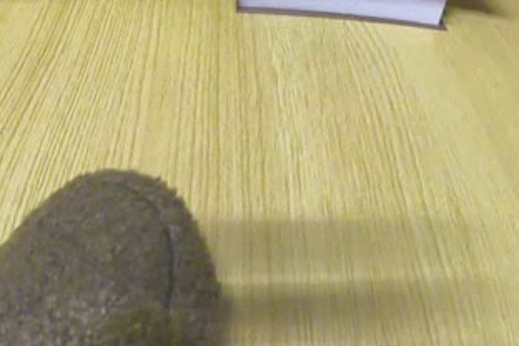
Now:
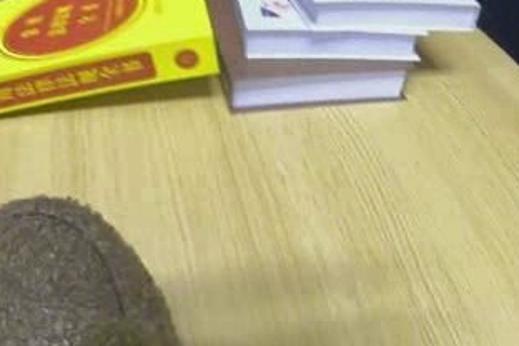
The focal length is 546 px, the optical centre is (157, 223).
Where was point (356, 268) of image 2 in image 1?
[331, 176]
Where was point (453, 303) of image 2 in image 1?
[450, 239]
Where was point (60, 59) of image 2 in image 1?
out of view
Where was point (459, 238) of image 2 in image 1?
[476, 170]
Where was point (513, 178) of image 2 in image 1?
out of view
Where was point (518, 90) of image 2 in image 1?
out of view
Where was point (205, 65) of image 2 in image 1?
out of view
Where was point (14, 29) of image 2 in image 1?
out of view
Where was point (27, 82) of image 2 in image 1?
out of view
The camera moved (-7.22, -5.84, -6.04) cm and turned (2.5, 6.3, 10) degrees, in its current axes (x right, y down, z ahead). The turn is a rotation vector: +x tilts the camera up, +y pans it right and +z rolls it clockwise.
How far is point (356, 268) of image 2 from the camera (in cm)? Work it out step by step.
Same point in image 1: (331, 176)
Lens distortion: too large to triangulate
Depth by eye: about 32.1 cm
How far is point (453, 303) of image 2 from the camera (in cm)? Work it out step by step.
Same point in image 1: (450, 239)
Lens distortion: too large to triangulate
Depth by eye: about 29.5 cm
